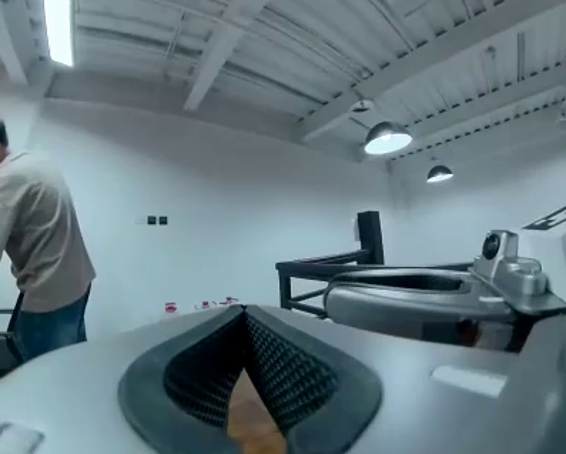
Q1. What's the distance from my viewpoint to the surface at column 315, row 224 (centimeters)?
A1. 304.8 cm

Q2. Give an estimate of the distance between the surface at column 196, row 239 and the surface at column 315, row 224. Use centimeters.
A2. 168.0 cm

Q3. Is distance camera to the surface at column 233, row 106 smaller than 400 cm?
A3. yep

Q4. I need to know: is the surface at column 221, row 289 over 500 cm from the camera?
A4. nope

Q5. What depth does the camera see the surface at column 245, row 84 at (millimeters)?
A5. 2036 mm

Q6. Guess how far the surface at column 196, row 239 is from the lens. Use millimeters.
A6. 2010 mm

